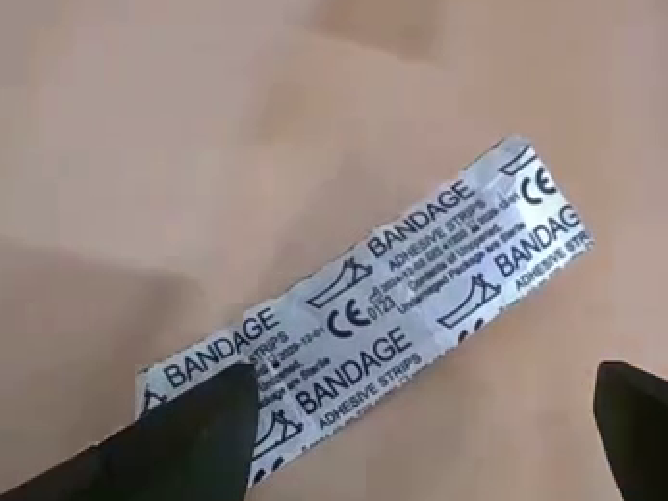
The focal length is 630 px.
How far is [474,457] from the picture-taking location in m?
0.09

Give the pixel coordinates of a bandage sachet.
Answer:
[366, 299]

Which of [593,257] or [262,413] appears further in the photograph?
[593,257]

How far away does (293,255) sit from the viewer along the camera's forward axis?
9.7 cm

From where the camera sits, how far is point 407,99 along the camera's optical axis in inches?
4.38

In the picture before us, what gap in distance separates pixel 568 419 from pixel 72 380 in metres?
0.07

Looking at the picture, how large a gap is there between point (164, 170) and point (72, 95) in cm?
1.8

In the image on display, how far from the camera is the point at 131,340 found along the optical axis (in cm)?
8.7

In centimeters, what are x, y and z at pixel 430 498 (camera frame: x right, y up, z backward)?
(1.4, -3.5, -8.7)

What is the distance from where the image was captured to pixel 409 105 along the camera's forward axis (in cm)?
11.1

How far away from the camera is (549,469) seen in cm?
9.2

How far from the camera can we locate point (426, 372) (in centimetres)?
9.4

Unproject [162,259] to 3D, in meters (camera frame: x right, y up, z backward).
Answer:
(-0.025, -0.001, -0.092)

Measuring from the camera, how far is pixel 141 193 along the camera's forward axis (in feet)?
0.31

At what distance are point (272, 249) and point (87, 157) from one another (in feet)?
0.10

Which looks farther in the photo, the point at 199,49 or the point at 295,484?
the point at 199,49
